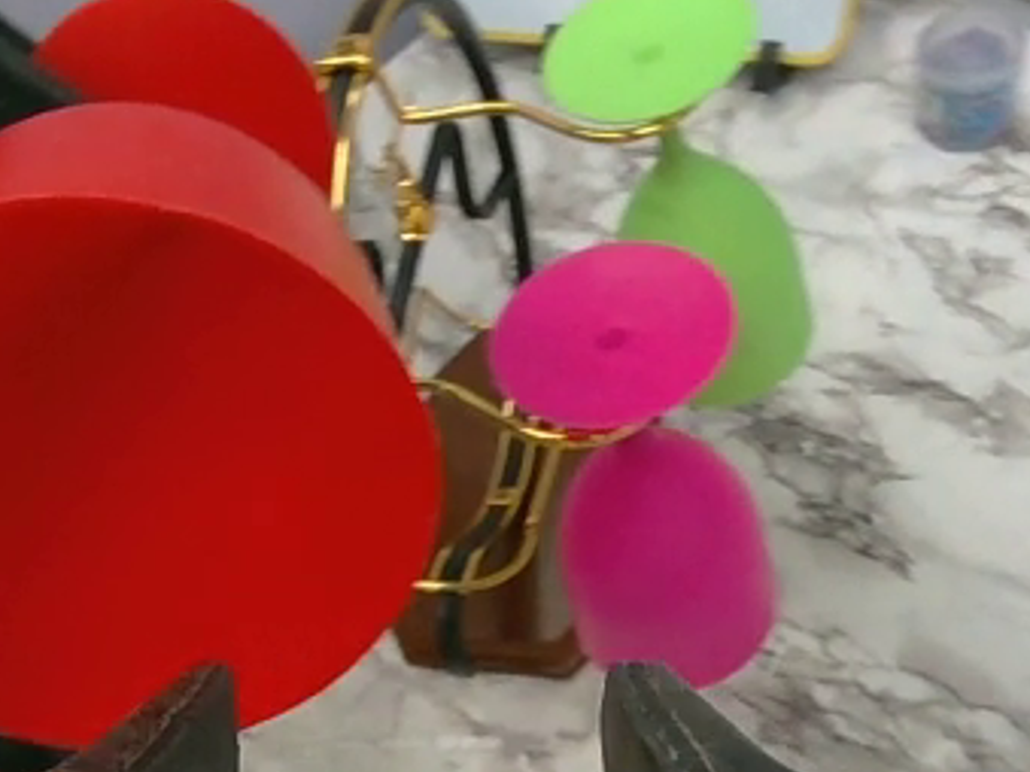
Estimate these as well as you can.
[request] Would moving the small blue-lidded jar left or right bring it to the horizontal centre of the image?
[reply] Left.
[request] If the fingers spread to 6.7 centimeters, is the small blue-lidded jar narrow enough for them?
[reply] Yes.
